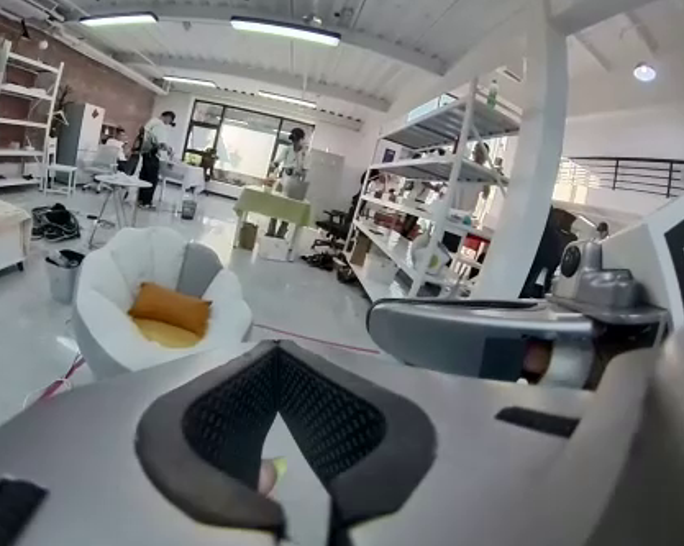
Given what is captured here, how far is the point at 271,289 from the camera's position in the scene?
2224mm

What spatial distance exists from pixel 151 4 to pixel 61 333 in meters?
3.776

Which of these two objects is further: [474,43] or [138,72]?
[138,72]

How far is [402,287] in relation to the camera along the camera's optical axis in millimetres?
2827

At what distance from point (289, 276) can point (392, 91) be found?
146.09 inches

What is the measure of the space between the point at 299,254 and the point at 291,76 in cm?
343.2

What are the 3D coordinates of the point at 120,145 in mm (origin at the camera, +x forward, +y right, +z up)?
(3089, -4197, 2367)

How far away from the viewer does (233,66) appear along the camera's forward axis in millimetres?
3311

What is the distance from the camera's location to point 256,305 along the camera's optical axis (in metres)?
1.898

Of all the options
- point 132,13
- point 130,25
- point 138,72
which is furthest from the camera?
point 138,72

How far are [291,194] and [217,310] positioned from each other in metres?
2.055

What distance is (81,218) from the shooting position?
175.8cm

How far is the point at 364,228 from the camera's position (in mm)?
3001

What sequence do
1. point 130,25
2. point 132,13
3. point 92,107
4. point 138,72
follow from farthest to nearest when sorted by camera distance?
point 138,72 > point 92,107 > point 130,25 > point 132,13

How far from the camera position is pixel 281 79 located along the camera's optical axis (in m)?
3.629

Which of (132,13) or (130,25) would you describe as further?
(130,25)

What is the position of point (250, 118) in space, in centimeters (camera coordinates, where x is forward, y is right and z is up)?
(408.5, -173.6, 309.1)

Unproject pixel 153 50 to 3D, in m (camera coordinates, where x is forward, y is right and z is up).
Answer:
(2.516, -3.323, 4.132)

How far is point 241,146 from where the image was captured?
4.226 metres

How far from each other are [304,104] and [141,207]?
3.651m

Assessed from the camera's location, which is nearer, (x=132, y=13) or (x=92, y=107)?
(x=132, y=13)

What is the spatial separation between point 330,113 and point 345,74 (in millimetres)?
1180

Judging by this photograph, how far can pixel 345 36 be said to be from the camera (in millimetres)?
2086
